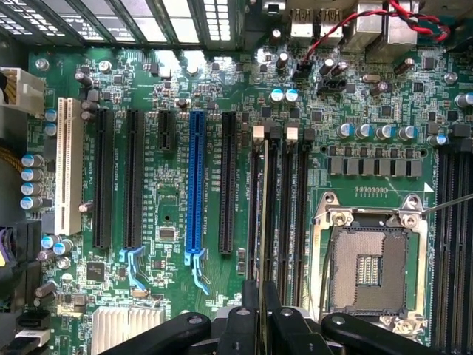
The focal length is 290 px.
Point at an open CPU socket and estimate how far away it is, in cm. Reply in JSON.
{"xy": [367, 263], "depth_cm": 19.3}
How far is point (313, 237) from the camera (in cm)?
19.3
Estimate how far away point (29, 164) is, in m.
0.186
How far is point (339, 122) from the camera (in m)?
0.193
